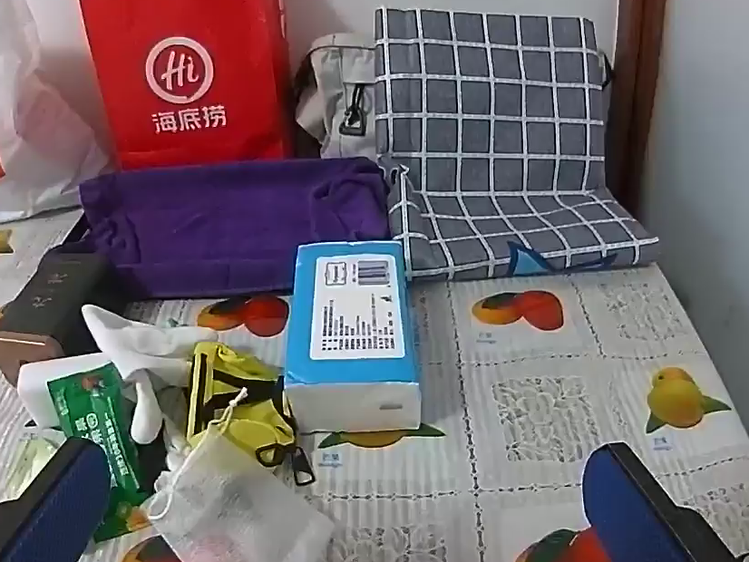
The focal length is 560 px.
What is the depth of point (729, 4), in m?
0.47
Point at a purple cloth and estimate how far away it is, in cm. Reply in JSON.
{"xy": [217, 229], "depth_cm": 60.5}
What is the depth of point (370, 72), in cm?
62.1
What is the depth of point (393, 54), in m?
0.57
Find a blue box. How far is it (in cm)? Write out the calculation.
Position in the image: (353, 377)
Edges: (288, 340), (415, 333)
Apparent span = √((415 − 288)² + (340 − 333)²) = 127 px
Physical span ≈ 8.9 cm
Distance = focal length × physical span / apparent span = 560 × 8.9 / 127 = 39.2 cm
